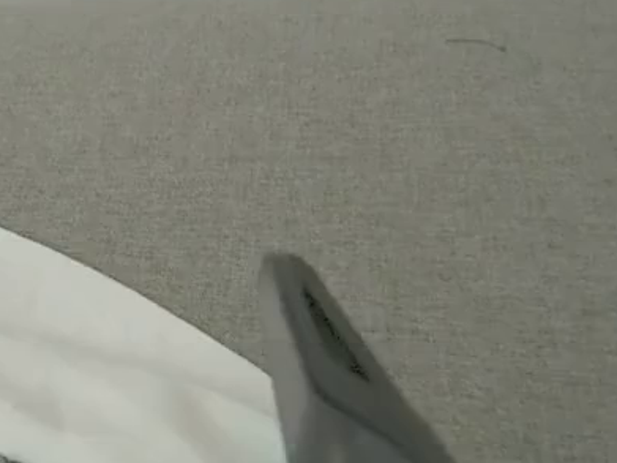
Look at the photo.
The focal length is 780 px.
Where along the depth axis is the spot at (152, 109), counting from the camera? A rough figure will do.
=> ~11 inches
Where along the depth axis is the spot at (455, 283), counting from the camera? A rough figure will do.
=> ~9 inches
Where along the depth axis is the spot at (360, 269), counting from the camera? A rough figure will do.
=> ~9 inches
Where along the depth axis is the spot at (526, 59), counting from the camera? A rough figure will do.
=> ~12 inches
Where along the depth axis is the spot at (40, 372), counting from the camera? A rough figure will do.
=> ~7 inches
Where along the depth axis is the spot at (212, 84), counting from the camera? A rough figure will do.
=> ~12 inches
